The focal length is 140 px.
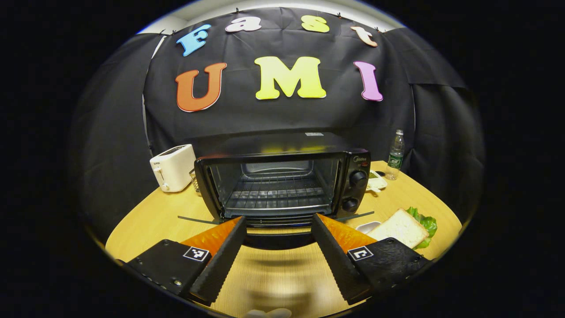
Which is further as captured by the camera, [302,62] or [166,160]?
[302,62]

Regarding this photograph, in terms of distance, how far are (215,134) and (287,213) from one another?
0.48 m

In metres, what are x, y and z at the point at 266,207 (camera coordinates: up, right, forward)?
(-0.111, -0.029, 0.289)

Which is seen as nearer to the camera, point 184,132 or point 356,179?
point 356,179

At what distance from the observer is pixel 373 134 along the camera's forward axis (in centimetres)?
60.5

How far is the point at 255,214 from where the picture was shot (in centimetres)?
26.9

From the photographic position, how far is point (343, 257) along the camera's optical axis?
0.206ft

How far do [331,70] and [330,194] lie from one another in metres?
0.62

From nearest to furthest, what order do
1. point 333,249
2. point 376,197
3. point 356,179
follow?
point 333,249
point 356,179
point 376,197

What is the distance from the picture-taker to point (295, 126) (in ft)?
1.86

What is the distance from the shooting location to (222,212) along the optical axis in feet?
0.85

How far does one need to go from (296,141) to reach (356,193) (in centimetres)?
16.8

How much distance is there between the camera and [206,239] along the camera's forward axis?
8.7 centimetres

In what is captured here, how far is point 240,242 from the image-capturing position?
0.11m

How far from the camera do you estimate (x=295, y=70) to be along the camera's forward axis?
0.49 m

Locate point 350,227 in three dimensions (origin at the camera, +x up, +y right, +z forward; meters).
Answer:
(-0.068, 0.064, 0.104)

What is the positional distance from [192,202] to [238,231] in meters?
0.33

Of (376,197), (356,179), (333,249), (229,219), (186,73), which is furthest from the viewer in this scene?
(186,73)

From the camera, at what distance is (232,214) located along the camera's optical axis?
0.882 ft

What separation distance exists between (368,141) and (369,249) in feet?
2.34

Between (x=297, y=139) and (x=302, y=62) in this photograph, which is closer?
(x=297, y=139)

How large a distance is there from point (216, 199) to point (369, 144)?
0.73 meters

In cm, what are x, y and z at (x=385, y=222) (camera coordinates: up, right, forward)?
(-12.4, 19.1, 18.1)
